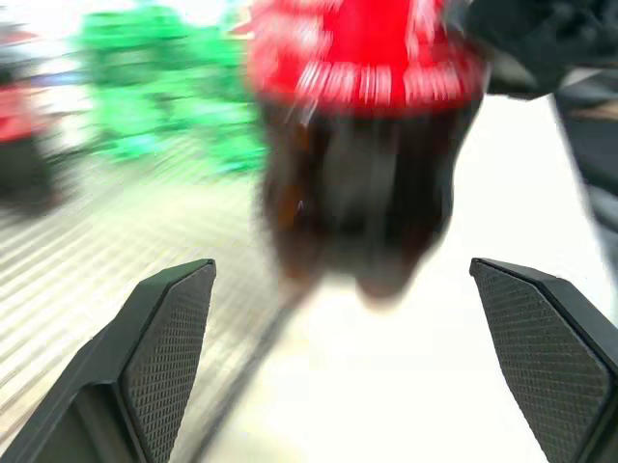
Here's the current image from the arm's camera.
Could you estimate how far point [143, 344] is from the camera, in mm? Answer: 63 millimeters
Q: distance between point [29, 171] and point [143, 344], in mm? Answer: 251 millimeters
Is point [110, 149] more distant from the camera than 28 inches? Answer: no
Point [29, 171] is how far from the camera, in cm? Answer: 24.9 centimeters
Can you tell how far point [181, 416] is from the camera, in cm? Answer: 7.8 centimeters
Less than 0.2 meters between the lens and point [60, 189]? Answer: no
